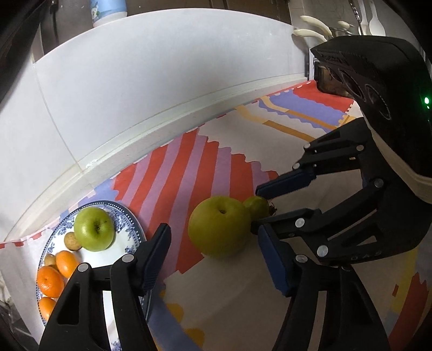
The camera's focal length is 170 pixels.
Q1. Estimate the distance from the camera to point (159, 56). Answer in inches.
A1. Approximately 7.6in.

Q2. Point (320, 226) closer than the large yellow-green fruit at pixel (219, 225)? (Y/N)
A2. Y.

Q3. how far point (159, 56) from the large yellow-green fruit at pixel (219, 225)
Answer in inches.
A3. They're about 10.2in apart.

